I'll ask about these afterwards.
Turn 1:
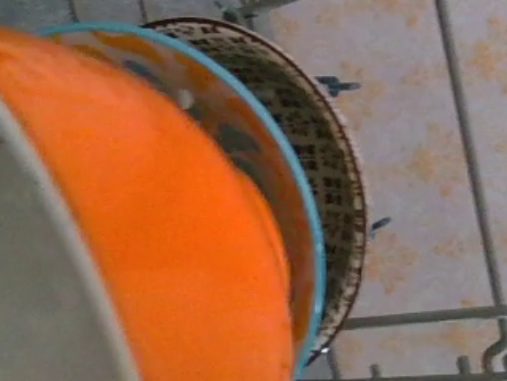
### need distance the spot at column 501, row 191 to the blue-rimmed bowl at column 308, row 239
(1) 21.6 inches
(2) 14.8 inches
(2) 14.8 inches

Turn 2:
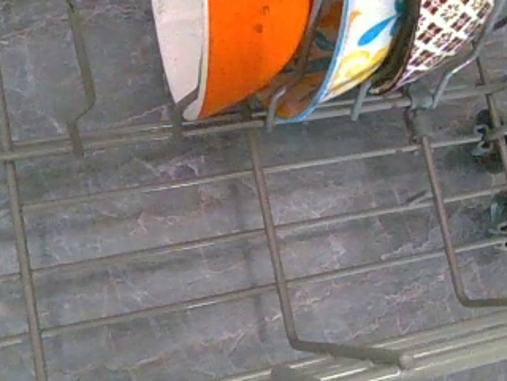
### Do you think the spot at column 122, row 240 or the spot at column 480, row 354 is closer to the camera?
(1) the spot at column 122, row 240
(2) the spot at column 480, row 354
(2) the spot at column 480, row 354

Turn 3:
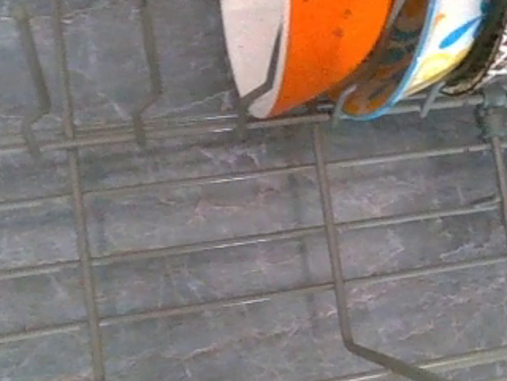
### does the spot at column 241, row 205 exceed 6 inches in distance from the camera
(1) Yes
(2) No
(1) Yes

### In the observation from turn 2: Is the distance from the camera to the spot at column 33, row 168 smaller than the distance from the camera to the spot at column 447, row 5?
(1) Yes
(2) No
(2) No

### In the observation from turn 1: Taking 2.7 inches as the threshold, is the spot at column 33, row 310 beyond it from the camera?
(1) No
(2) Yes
(2) Yes

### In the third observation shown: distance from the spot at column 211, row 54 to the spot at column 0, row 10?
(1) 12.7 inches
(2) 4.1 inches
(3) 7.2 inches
(2) 4.1 inches

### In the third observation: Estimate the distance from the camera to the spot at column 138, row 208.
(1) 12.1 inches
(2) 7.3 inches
(1) 12.1 inches

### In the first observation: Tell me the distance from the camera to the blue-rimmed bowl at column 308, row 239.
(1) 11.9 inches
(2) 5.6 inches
(2) 5.6 inches

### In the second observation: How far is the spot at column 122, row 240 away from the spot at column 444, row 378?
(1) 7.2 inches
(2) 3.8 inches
(1) 7.2 inches

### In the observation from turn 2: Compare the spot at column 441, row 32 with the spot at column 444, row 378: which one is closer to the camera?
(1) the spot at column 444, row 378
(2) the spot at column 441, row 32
(2) the spot at column 441, row 32

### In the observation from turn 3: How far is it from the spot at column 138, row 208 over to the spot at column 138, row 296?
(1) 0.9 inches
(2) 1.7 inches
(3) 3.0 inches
(2) 1.7 inches

